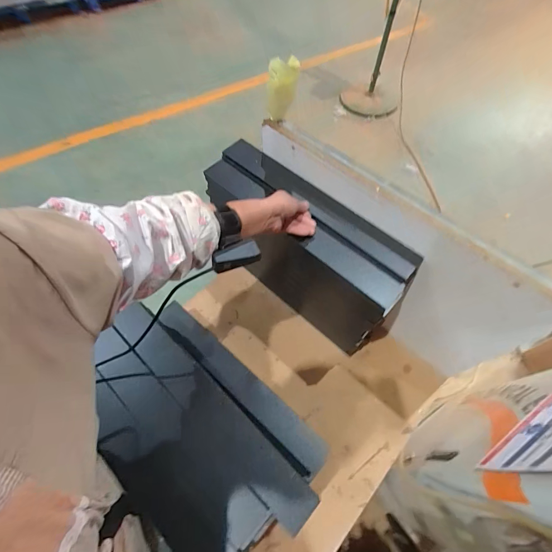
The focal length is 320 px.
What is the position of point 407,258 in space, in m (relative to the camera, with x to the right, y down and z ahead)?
(0.234, -0.031, 0.569)

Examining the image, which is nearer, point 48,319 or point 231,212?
point 48,319

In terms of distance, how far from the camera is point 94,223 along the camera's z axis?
33.3cm

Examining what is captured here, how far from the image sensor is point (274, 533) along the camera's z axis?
0.61m

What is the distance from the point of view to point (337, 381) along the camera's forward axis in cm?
75.8

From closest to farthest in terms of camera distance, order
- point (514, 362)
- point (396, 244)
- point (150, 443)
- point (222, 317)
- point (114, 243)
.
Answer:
point (114, 243), point (150, 443), point (396, 244), point (222, 317), point (514, 362)

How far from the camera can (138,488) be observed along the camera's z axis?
0.47 metres

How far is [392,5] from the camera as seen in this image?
1820 millimetres

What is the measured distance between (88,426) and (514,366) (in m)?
1.69

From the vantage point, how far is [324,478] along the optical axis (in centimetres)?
66.1

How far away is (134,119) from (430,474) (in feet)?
8.02

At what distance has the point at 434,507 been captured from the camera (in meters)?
0.76

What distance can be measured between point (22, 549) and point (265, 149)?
662 mm

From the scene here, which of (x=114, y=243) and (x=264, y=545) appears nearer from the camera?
(x=114, y=243)

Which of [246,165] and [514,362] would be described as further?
[514,362]

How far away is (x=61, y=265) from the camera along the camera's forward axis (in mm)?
273

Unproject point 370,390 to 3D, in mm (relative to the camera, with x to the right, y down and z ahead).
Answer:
(222, 267, 752)

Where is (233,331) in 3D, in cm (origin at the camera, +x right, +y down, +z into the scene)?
(-10.8, 14.1, 81.6)

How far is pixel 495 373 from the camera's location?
1442 mm

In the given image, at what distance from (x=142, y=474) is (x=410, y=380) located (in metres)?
0.59

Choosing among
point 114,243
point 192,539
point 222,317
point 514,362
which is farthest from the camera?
point 514,362

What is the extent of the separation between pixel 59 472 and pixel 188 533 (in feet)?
0.96

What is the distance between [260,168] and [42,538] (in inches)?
24.44
